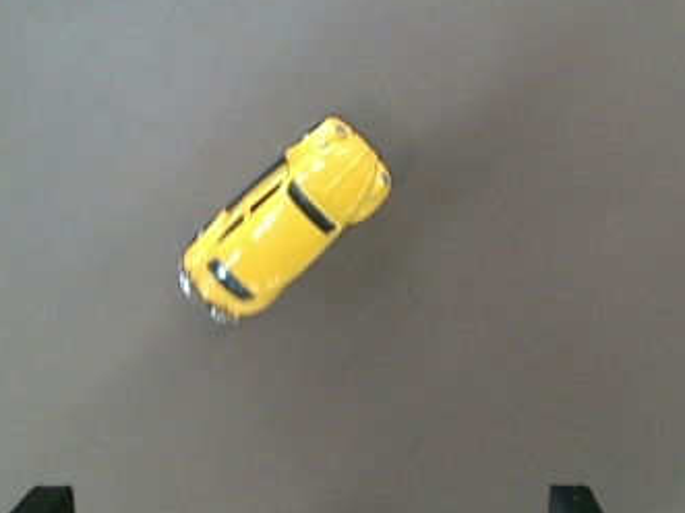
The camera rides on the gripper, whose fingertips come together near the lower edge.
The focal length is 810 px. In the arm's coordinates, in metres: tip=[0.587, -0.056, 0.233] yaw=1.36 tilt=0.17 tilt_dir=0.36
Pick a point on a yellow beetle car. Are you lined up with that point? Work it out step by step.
Yellow beetle car: at (328, 183)
Spot straight below the gripper: (300, 232)
Offset right in the picture ≈ 0.013 m
Offset up in the picture ≈ 0.021 m
Picture right, in the arm's axes = (cos(yaw), sin(yaw)) = (cos(1.36), sin(1.36)) = (0.209, 0.978)
Picture up, in the arm's axes = (-sin(yaw), cos(yaw)) = (-0.978, 0.209)
Move = offset right * picture right + offset up * picture up = 0.013 * (0.209, 0.978) + 0.021 * (-0.978, 0.209) = (-0.018, 0.017) m
Goal = tip + move = (0.587, -0.056) + (-0.018, 0.017) = (0.569, -0.039) m
Length of the move = sqrt((-0.018)^2 + 0.017^2) = 0.025 m
Lined up (within 0.02 m)? 0.025 >= 0.02, so no
